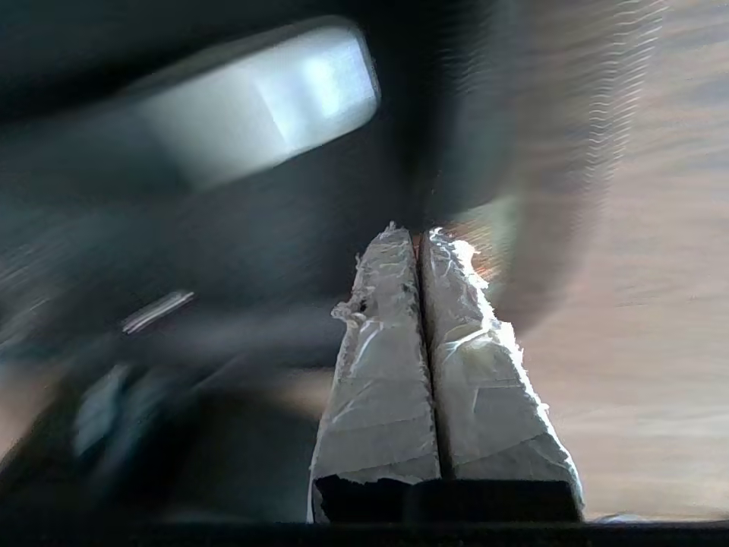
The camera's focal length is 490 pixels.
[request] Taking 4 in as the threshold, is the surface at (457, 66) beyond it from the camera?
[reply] Yes
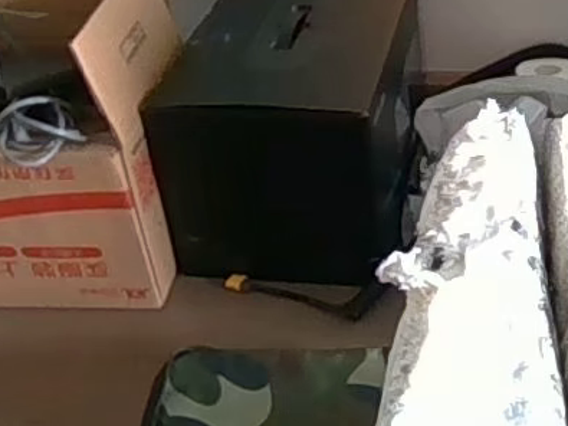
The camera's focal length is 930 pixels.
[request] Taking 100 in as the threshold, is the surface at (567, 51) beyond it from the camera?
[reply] No
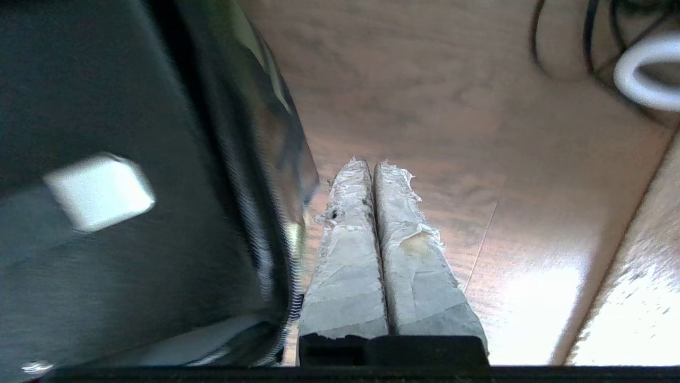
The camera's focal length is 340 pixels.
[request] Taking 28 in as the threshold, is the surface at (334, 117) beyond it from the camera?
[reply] No
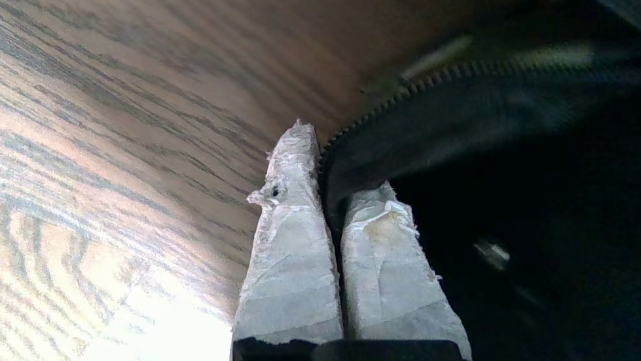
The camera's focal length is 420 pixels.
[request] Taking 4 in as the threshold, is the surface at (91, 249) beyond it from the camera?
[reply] Yes
